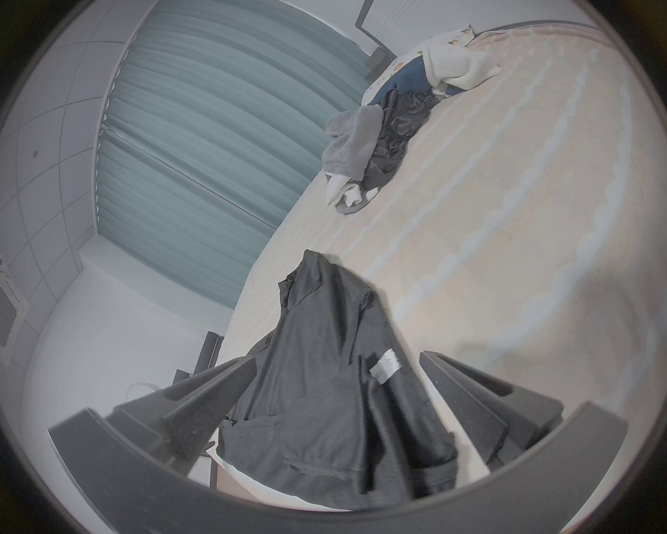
estimated 3D distance, the spot at pixel 425,138 to the spot at pixel 300,176 - 1398 millimeters
distance the spot at pixel 313,154 to the spot at pixel 435,122 - 1340 millimeters
range delta the spot at pixel 300,176 minus the spot at pixel 359,286 - 1247 millimeters
